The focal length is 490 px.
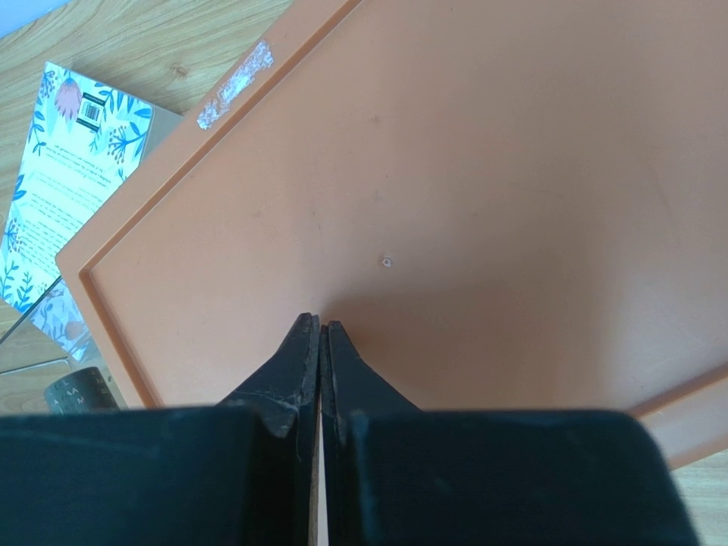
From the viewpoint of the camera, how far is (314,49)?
0.149m

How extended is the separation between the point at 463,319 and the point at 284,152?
7.6cm

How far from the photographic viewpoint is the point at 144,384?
0.181 metres

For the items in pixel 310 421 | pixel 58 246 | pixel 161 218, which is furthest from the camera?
pixel 58 246

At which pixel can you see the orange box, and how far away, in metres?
[490,194], 0.135 metres

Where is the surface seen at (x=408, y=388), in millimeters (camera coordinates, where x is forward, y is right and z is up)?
(146, 13, -34)

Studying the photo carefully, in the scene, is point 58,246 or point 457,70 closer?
point 457,70

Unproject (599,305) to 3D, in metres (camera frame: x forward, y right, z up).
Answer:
(0.127, 0.059, -0.008)

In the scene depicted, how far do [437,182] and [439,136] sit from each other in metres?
0.013

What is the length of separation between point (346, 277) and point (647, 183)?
0.270 ft

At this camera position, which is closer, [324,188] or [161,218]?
[324,188]

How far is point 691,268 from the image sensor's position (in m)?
0.119

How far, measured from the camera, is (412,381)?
0.145 metres

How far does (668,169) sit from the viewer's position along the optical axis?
120 mm

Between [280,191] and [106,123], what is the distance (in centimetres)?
25.5

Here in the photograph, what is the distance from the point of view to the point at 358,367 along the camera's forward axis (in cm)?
10.1

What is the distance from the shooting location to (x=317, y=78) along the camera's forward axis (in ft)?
0.489

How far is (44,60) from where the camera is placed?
39.1 cm
